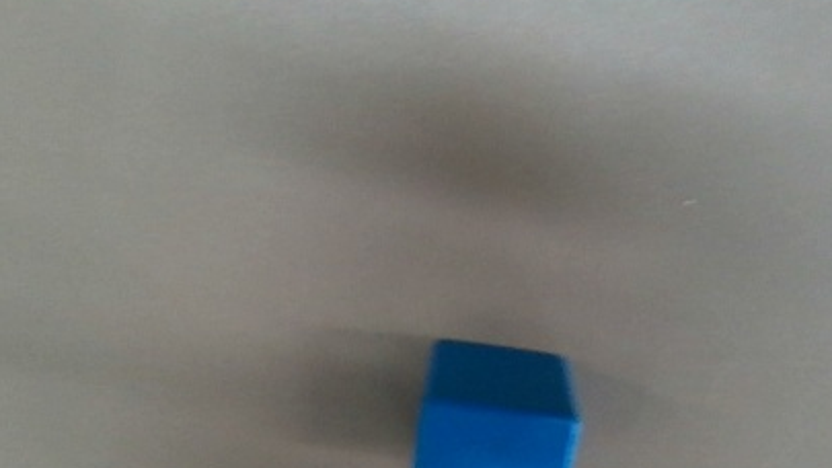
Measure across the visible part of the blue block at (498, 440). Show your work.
Actual size: about 4.9 cm
Edges: (420, 426), (573, 455)
Size in pixels = sqrt((573 - 420)^2 + (455 - 426)^2) = 156 px
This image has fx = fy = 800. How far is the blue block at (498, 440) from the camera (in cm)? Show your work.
Depth = focal length * actual size / size in pixels = 800 * 4.9 / 156 = 25.1 cm
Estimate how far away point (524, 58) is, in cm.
25.1
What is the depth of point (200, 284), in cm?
28.9
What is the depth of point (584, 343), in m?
0.29
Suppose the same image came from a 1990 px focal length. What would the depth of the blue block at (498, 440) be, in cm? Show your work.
Depth = focal length * actual size / size in pixels = 1990 * 4.9 / 156 = 62.5 cm
